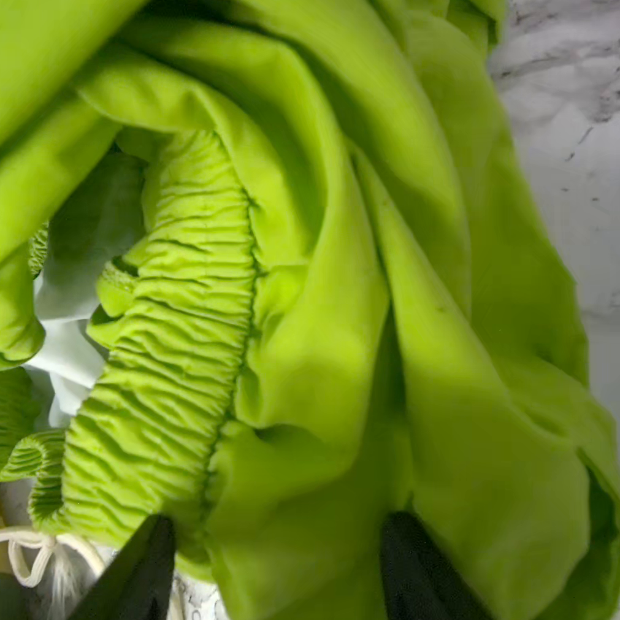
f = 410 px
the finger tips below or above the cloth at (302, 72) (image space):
below
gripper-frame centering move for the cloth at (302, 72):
0.6 cm to the right; 8.9 cm up
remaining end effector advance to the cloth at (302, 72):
2.8 cm
